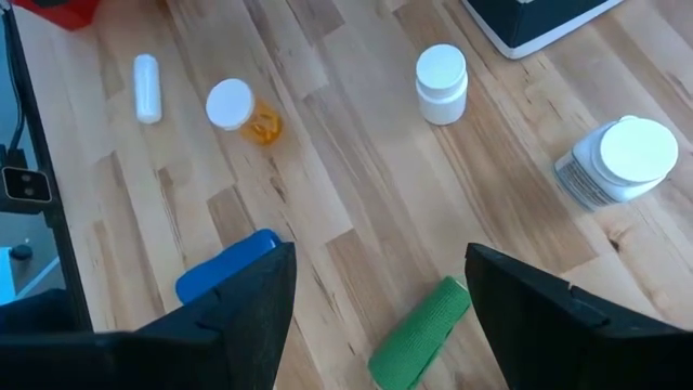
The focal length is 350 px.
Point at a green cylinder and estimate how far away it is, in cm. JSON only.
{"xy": [420, 332], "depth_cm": 27.6}
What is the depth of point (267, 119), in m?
0.344
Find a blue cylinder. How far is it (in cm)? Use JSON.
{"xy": [225, 265], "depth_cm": 33.0}
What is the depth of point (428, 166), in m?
0.323
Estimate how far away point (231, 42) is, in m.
0.406
